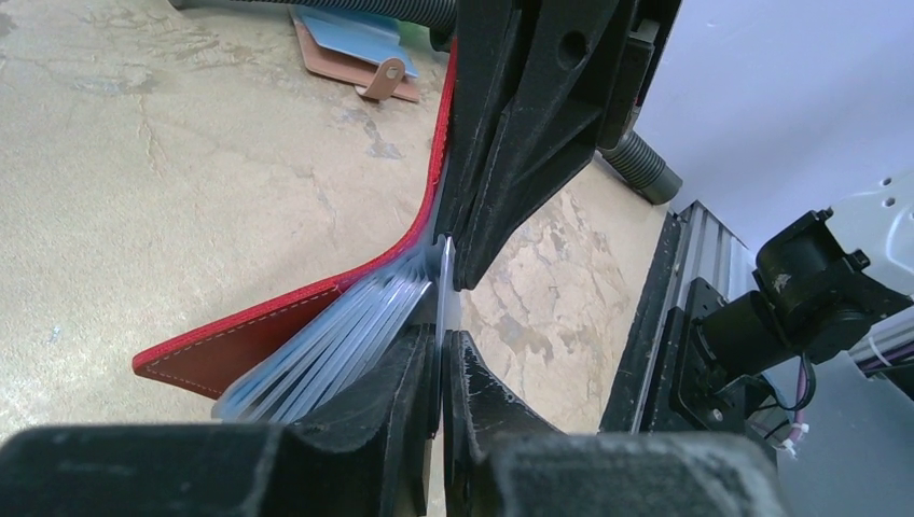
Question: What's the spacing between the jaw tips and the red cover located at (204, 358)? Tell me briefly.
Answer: From the fingertips, the distance to the red cover located at (204, 358) comes to 2.7 inches.

